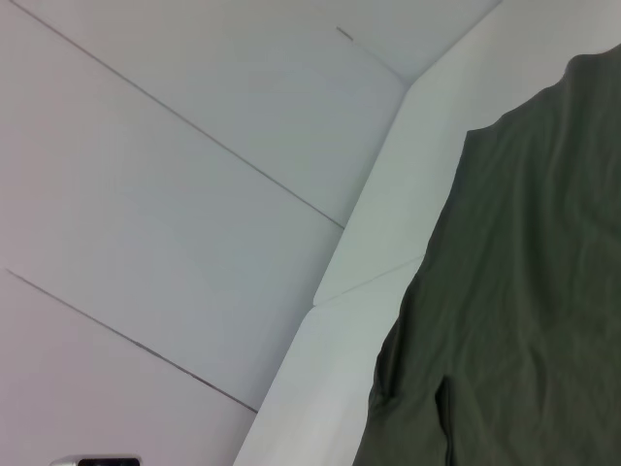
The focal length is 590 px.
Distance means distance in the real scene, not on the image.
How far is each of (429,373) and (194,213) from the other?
0.623m

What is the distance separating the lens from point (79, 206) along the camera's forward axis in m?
0.998

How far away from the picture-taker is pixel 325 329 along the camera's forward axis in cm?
93.0

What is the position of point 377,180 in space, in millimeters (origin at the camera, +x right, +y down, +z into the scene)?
(120, -108, 1146)

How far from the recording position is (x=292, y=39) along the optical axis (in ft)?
4.064

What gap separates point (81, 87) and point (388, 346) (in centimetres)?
73.1

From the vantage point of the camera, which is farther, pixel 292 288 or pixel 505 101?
pixel 292 288

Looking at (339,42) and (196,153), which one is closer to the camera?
(196,153)

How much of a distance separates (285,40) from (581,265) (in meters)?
0.912

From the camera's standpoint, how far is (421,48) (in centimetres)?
124.3

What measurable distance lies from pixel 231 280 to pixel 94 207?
0.266 metres

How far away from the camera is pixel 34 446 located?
89.6cm

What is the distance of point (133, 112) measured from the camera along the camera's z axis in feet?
3.515

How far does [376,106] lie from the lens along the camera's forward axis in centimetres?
129.3

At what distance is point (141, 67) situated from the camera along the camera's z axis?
43.08 inches

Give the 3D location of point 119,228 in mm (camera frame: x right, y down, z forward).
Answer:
(-338, -12, 1017)

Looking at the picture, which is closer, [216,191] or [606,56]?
[606,56]

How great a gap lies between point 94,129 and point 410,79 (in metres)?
0.684

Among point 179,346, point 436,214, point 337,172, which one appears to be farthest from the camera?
point 337,172

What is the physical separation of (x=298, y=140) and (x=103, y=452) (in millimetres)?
666

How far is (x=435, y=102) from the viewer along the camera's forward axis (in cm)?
110.1

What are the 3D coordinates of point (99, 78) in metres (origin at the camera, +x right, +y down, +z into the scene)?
(-0.387, -0.281, 1.060)

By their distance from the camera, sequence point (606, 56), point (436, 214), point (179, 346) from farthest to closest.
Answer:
point (179, 346), point (436, 214), point (606, 56)
